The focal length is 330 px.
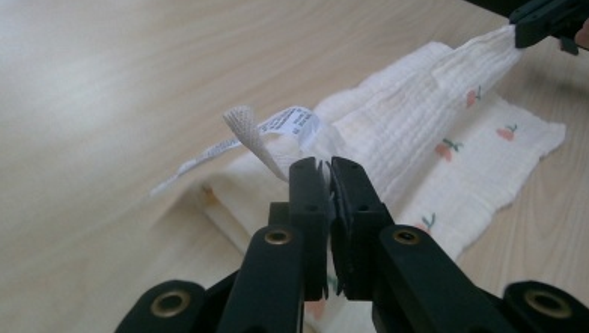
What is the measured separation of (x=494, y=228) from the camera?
0.679ft

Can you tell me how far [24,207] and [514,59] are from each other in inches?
13.27

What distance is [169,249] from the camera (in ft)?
0.533

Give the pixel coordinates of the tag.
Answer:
(274,131)

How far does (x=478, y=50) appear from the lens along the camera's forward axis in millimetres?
240

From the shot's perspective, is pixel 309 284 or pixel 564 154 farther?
pixel 564 154

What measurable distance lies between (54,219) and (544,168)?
32.9 cm

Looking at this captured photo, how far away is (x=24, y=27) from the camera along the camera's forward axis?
0.854ft

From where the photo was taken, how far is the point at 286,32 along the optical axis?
0.327 meters

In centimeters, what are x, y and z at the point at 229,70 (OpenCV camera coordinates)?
(-5.4, -8.0, 26.9)

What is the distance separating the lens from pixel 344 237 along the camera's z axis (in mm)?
82

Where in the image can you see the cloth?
[425,119]

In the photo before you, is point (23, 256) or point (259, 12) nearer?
point (23, 256)

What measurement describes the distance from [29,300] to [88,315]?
0.026m

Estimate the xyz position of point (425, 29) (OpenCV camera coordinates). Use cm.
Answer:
(15.7, -16.5, 39.1)

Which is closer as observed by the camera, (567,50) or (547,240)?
(547,240)

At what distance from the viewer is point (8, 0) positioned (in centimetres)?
28.0

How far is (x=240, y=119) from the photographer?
0.129 meters

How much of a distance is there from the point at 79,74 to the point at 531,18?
338mm
